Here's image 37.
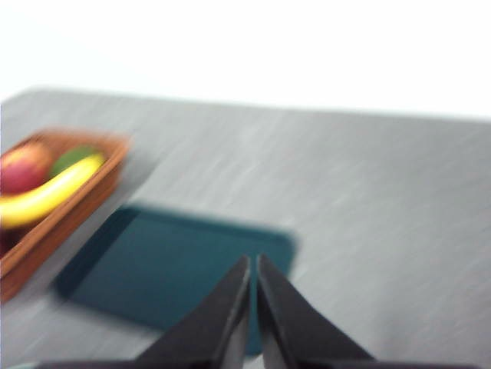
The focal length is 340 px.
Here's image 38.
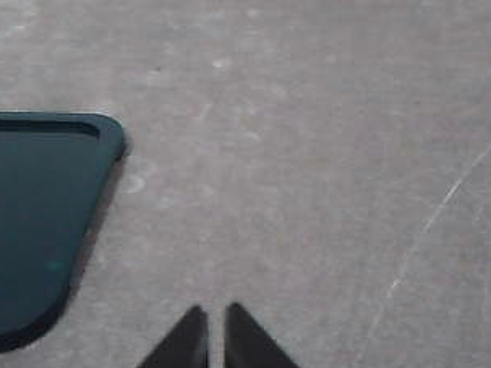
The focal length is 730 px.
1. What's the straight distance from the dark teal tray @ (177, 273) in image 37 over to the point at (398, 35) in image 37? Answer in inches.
20.3 in
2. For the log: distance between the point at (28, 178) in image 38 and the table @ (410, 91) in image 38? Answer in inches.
8.8 in
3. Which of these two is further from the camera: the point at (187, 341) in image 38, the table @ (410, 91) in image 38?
the table @ (410, 91) in image 38
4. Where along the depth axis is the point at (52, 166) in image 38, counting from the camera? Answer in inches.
14.4 in
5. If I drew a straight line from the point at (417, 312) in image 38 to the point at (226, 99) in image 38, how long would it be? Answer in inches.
7.3 in
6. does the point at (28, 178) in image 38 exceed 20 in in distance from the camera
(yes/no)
no
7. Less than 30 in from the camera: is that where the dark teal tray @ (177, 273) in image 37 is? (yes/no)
yes
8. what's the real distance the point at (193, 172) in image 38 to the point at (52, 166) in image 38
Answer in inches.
2.8 in
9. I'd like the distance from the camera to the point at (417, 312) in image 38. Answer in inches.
11.4 in
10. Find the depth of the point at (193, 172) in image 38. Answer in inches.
14.3 in
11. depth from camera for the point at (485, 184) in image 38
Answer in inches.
14.1 in
